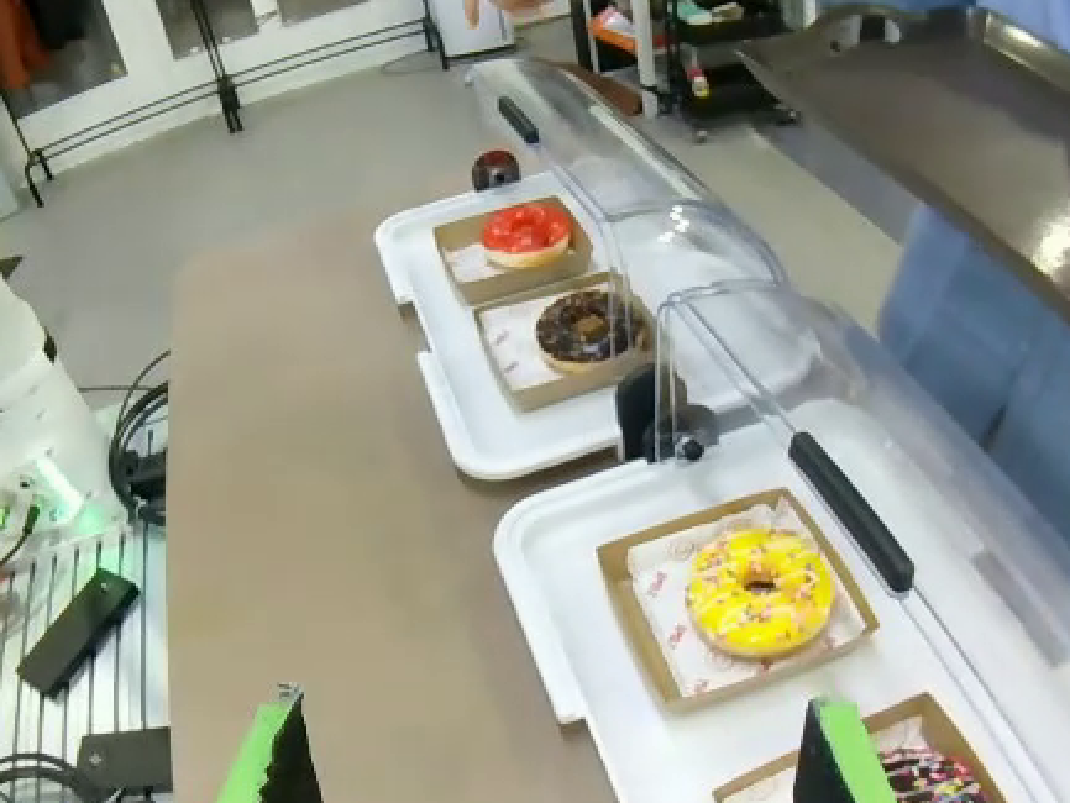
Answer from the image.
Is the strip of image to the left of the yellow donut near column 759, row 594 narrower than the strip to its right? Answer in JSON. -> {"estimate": "no"}
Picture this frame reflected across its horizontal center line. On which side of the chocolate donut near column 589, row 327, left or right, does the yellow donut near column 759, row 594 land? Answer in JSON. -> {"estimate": "right"}
